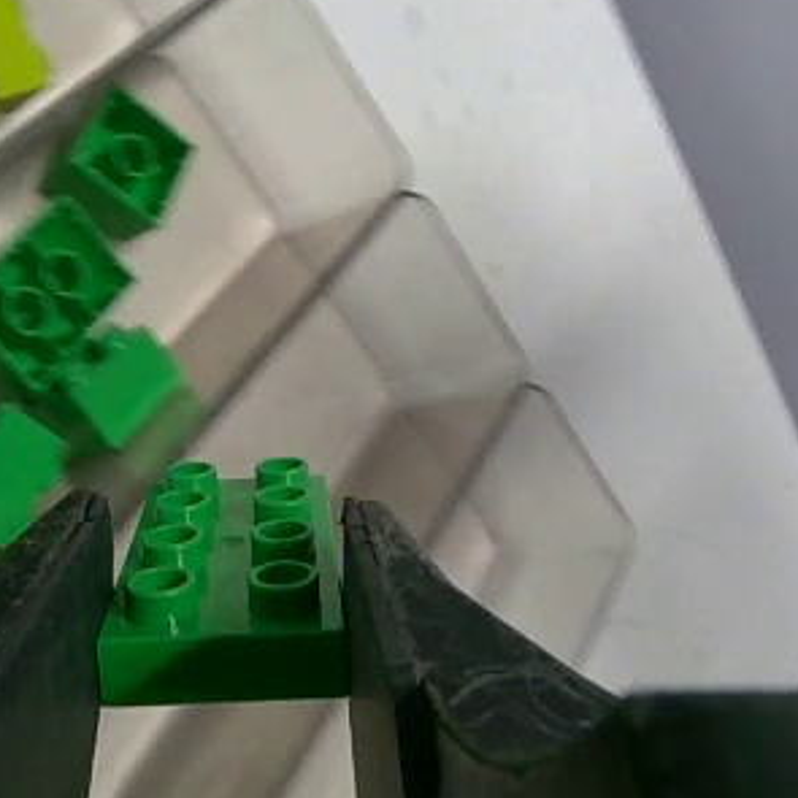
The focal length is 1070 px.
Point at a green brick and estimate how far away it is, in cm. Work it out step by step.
Pixel: (120, 169)
Edge pixels: (80, 136), (169, 203)
Size in pixels = √((169 - 80)² + (203 - 136)²) = 111 px
Physical size ≈ 3.3 cm
Distance = focal length × physical size / size in pixels = 1070 × 3.3 / 111 = 31.8 cm
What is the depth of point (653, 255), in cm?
54.3
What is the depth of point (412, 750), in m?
0.08
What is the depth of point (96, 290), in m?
0.29
